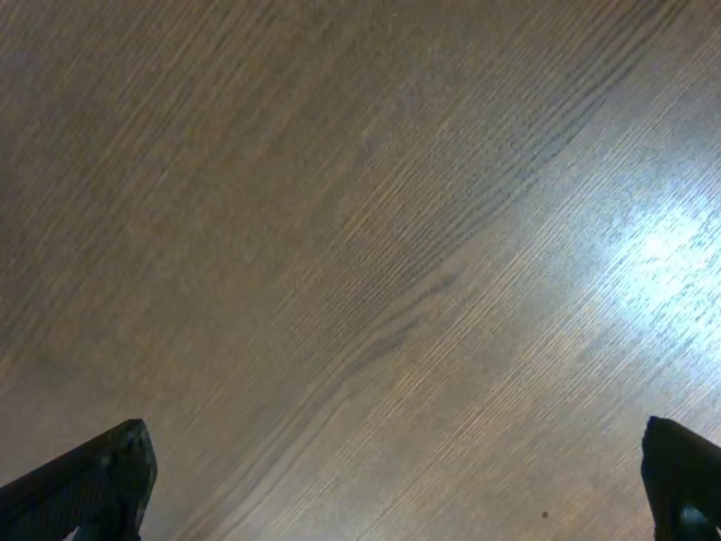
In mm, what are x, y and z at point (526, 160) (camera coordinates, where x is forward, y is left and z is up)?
(282, -98, 65)

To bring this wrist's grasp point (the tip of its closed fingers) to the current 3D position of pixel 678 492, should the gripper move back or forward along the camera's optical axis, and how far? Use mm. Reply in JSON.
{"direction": "back", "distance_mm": 18}

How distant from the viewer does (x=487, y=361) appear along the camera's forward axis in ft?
1.017

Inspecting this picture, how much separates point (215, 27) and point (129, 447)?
0.241 m

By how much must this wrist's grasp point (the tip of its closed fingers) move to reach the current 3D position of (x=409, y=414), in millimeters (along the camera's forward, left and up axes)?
(223, -27, -59)

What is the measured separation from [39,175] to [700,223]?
39.4 centimetres

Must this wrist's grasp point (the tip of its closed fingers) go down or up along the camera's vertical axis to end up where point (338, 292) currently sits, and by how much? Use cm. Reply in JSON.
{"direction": "up", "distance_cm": 2.1}

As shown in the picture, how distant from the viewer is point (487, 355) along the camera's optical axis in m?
0.309

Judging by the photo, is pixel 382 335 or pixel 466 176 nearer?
pixel 466 176

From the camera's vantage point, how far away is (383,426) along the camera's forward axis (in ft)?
1.047

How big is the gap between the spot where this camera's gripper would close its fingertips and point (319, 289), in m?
0.207

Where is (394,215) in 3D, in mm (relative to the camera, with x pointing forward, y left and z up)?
(289, -20, 32)

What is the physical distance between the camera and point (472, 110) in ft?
0.906

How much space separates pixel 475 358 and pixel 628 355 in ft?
0.337

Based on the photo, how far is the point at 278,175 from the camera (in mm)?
283

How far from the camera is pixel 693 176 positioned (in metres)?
0.285

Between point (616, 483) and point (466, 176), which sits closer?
point (466, 176)

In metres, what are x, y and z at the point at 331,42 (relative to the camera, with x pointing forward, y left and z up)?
(0.268, 0.016, 0.125)

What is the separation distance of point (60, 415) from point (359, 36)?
0.958 ft

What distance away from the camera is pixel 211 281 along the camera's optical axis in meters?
0.296

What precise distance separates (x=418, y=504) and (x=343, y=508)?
51 millimetres

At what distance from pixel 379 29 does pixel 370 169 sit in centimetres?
7.6

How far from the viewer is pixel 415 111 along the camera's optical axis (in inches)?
10.87

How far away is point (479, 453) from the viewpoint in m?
0.325

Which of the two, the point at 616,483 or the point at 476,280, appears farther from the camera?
the point at 616,483
